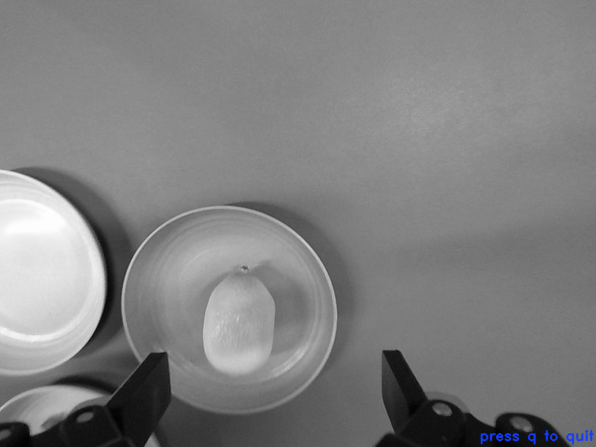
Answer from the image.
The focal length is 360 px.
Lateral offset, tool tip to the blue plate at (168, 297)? Estimate: 11.2 cm to the left.
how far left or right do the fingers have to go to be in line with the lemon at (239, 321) Roughly 3.6 cm to the left for the lemon at (239, 321).
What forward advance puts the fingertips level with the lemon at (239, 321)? Around 11.9 cm forward.
